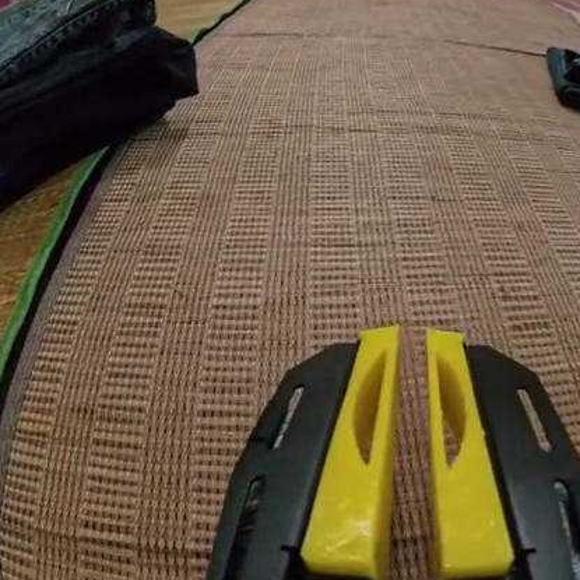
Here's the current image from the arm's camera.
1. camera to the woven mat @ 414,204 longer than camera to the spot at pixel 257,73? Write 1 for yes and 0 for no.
0
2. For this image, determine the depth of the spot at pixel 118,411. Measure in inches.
10 in.
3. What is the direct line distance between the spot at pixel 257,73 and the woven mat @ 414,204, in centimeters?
35 cm.
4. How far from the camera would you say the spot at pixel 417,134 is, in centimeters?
41 cm.
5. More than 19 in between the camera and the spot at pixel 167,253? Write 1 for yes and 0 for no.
0
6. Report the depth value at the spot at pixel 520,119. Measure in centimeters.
43 cm.
